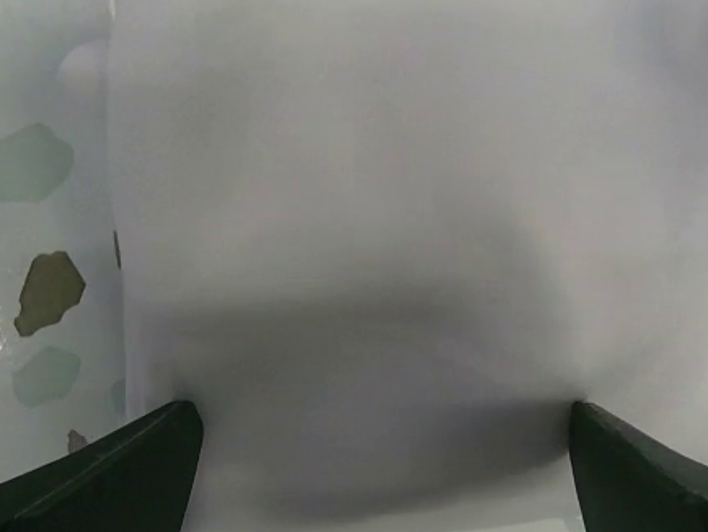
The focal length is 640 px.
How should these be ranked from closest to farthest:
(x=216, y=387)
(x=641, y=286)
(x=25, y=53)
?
(x=25, y=53) → (x=216, y=387) → (x=641, y=286)

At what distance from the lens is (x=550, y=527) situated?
0.214 meters

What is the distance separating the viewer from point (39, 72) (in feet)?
0.449

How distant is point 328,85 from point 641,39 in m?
0.089

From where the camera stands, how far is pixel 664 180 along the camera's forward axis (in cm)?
18.3

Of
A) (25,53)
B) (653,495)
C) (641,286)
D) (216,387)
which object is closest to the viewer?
(653,495)

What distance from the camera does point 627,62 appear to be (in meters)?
0.171

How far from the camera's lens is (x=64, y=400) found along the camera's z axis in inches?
6.05

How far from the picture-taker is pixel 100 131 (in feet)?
0.468

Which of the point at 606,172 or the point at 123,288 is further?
the point at 606,172

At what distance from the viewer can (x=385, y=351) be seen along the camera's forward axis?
172mm

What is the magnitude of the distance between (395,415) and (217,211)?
74mm

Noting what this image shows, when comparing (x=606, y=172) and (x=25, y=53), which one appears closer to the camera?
(x=25, y=53)

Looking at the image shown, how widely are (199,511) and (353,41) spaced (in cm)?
12.5

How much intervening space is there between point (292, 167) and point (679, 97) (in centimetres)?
11.4

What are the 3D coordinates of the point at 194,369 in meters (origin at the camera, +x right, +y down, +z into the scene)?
(-0.039, 0.026, 0.160)

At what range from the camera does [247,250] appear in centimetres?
15.5

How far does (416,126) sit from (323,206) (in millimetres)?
30

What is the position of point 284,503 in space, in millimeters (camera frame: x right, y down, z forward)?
(-19, 66, 175)

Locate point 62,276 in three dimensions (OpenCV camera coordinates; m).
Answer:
(-0.064, 0.003, 0.147)

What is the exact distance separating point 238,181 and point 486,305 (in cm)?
7.4

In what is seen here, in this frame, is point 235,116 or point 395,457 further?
point 395,457

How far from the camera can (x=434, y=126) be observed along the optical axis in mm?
160
